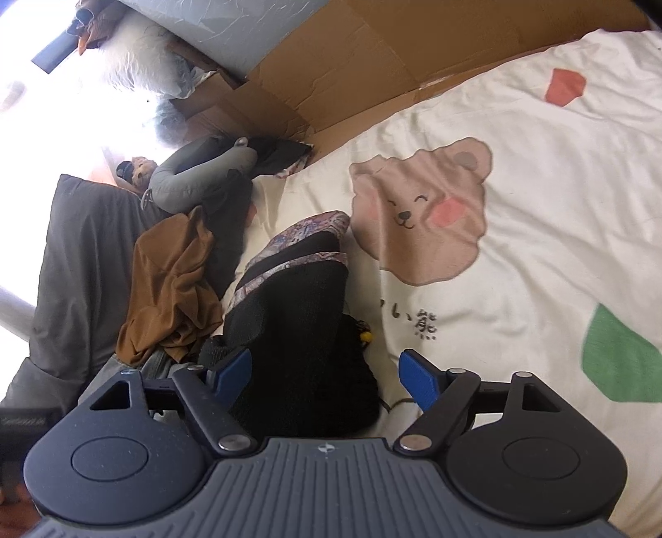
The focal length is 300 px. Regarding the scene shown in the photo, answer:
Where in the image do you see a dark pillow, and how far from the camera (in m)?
[79, 265], 0.546 m

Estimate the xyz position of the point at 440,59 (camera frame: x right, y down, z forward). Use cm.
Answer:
(18.0, -35.2, 37.4)

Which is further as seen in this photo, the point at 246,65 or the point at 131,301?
the point at 131,301

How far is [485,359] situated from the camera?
19.1 centimetres

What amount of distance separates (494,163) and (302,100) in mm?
488

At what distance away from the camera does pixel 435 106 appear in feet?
1.164

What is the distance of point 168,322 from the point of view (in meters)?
0.467

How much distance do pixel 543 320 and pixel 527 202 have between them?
10.3 centimetres

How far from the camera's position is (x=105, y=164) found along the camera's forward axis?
638 mm

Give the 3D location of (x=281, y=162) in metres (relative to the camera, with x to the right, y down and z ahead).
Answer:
(-0.097, -0.250, 0.616)

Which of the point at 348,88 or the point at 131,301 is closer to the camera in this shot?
the point at 348,88

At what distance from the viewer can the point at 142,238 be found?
593mm

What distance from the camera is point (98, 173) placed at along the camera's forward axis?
2.083 feet

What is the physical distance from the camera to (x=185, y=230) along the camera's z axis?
557mm

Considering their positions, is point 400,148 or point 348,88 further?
point 348,88

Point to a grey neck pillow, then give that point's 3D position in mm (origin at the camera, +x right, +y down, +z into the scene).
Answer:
[199, 178], at (-264, -209, 570)

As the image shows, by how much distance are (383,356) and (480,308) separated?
0.091 meters

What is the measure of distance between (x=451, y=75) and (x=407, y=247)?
34.3cm

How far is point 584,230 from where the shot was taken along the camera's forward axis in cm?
16.5
